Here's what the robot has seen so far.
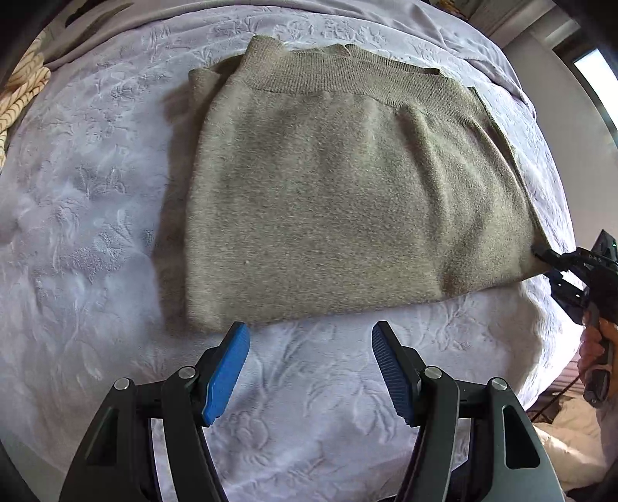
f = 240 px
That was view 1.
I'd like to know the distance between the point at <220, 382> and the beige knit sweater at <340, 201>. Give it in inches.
Looks like 5.9 inches.
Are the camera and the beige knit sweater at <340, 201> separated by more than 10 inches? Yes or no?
No.
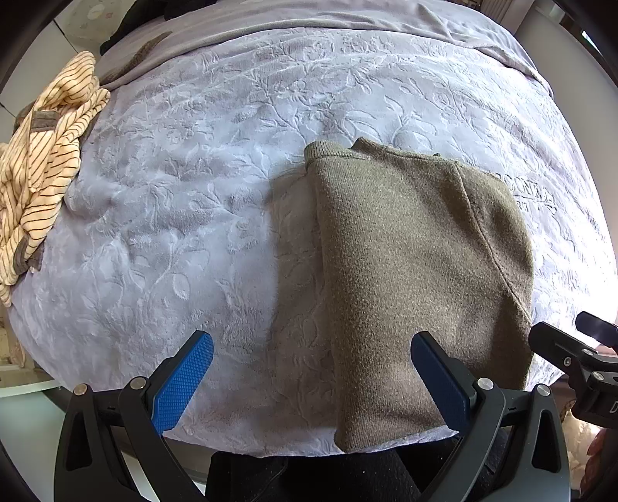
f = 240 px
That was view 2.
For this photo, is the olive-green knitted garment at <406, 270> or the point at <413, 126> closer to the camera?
The olive-green knitted garment at <406, 270> is nearer the lens.
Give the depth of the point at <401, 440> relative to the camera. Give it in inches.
Its depth is about 5.8 inches.
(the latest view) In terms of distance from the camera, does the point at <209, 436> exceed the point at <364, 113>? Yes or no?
No.
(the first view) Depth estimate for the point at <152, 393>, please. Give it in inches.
Maybe 2.5 inches.
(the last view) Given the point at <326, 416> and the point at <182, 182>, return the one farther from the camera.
the point at <182, 182>
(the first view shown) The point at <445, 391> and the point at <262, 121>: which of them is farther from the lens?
The point at <262, 121>.
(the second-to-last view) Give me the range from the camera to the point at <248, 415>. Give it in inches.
Estimated at 5.6 inches.
